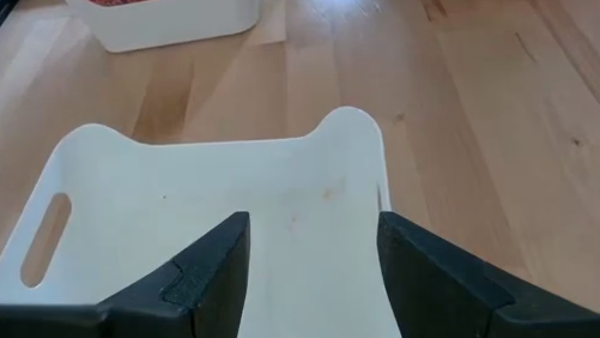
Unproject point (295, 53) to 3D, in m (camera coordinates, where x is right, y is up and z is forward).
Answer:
(-0.005, 0.113, 0.376)

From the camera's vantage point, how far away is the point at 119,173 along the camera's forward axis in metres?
0.262

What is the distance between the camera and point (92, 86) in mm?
385

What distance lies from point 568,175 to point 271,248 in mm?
205

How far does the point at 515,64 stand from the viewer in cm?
33.4

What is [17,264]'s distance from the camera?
19.3 cm

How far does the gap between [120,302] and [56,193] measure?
214 millimetres

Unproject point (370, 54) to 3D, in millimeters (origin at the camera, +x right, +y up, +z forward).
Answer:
(65, 107, 362)

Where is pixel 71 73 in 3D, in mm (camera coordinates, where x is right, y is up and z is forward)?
(-249, 104, 403)

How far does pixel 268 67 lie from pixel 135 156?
0.164 metres

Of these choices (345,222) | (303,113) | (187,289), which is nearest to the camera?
(187,289)

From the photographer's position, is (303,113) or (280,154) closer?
(280,154)

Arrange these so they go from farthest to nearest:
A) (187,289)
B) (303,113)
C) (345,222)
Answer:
1. (303,113)
2. (345,222)
3. (187,289)

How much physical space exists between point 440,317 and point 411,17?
368mm

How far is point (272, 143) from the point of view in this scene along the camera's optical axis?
0.243 m

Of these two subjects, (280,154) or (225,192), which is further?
(225,192)

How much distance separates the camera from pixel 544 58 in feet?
1.095

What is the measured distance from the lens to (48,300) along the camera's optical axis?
20.9 cm

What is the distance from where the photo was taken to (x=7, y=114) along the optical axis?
0.377 meters

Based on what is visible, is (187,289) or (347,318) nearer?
(187,289)

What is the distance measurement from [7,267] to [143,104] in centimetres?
20.5

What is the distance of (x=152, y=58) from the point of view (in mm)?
401

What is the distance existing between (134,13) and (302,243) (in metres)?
0.286
